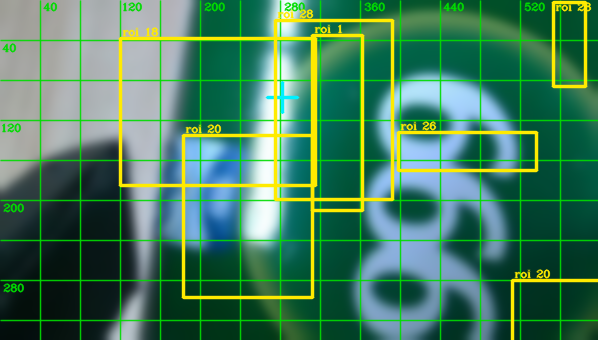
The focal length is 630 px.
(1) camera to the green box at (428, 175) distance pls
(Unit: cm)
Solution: Approximately 8.5 centimetres
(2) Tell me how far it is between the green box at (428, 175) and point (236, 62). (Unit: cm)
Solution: Approximately 3.0 centimetres
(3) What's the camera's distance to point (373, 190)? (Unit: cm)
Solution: Approximately 8.6 centimetres
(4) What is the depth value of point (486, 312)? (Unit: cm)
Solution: Approximately 8.5 centimetres
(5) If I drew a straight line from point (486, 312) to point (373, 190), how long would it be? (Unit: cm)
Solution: Approximately 2.3 centimetres
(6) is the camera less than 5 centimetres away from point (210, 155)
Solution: No
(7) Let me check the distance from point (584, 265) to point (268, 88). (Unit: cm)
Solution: Approximately 5.0 centimetres
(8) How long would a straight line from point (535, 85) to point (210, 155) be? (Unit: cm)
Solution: Approximately 4.5 centimetres
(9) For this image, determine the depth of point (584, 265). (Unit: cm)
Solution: Approximately 8.5 centimetres
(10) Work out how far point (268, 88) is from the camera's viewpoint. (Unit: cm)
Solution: Approximately 8.6 centimetres
